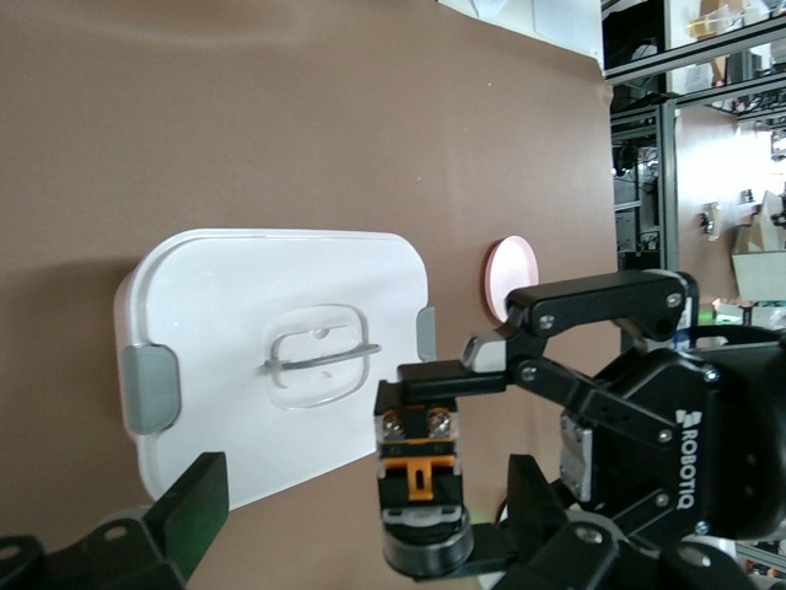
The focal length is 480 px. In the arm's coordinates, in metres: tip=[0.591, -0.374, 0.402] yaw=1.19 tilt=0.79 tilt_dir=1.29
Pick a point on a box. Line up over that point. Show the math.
Box: pixel (247, 363)
Going straight down, the gripper lands at: (135, 386)
Offset right in the picture ~ 0.088 m
Offset up in the picture ~ 0.006 m
Picture right, in the arm's axes = (cos(yaw), sin(yaw)) = (cos(1.19), sin(1.19)) = (0.372, 0.928)
Picture up, in the arm's axes = (-sin(yaw), cos(yaw)) = (-0.928, 0.372)
Move = offset right * picture right + offset up * picture up = 0.088 * (0.372, 0.928) + 0.006 * (-0.928, 0.372) = (0.027, 0.084) m
Target = tip + move = (0.591, -0.374) + (0.027, 0.084) = (0.618, -0.290) m
Distance to move = sqrt(0.027**2 + 0.084**2) = 0.088 m
Lined up before the move (within 0.02 m)? 0.088 >= 0.02, so no
